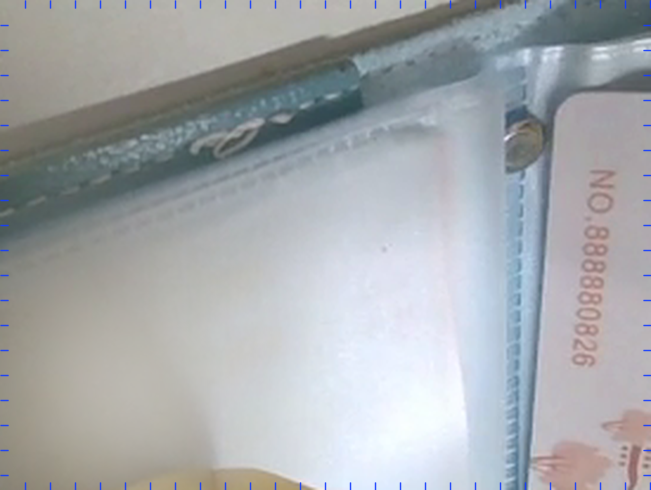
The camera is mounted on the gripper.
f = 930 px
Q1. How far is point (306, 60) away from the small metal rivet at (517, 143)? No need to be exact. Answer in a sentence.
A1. The segment joining point (306, 60) and the small metal rivet at (517, 143) has a length of 29 mm.

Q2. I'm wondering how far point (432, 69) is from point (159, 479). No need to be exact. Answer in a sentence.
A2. Measured in 3D, the distance from point (159, 479) to point (432, 69) is 49 mm.

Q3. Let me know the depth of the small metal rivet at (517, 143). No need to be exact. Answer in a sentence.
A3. The camera is separated from the small metal rivet at (517, 143) by 106 mm.

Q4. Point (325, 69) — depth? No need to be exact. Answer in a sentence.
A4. From where the picture was taken, point (325, 69) is about 90 mm away.

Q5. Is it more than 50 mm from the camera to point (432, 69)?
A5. Yes.

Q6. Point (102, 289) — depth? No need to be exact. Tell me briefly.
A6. Point (102, 289) has a depth from the camera of 82 mm.

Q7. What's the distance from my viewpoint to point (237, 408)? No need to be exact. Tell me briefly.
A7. Looking through the camera, point (237, 408) is about 95 mm away.

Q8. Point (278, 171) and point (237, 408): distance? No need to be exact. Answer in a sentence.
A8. The actual distance between point (278, 171) and point (237, 408) is close to 25 mm.

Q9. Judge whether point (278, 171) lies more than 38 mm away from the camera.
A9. Yes.

